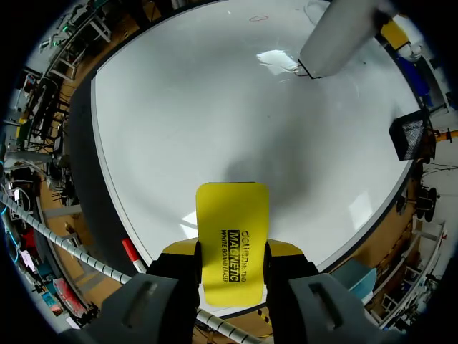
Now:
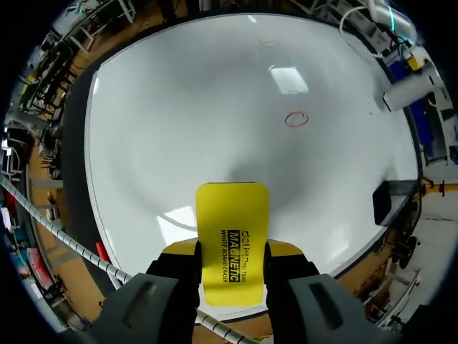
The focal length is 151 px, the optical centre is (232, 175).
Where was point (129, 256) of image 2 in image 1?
[162, 244]
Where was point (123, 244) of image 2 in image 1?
[153, 230]
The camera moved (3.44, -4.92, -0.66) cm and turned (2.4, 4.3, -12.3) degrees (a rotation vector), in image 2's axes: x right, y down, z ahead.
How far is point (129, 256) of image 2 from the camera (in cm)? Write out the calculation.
Same point in image 1: (162, 244)
Lens distortion: too large to triangulate
Estimated depth ~ 16.6 cm
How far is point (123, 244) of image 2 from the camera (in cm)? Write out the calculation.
Same point in image 1: (153, 230)
Lens distortion: too large to triangulate
Estimated depth ~ 16.7 cm
